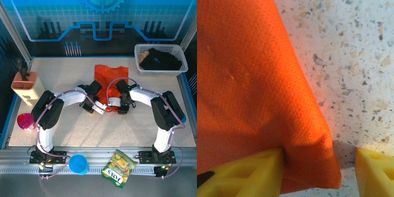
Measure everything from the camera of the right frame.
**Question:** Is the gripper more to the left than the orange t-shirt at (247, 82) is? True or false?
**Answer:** False.

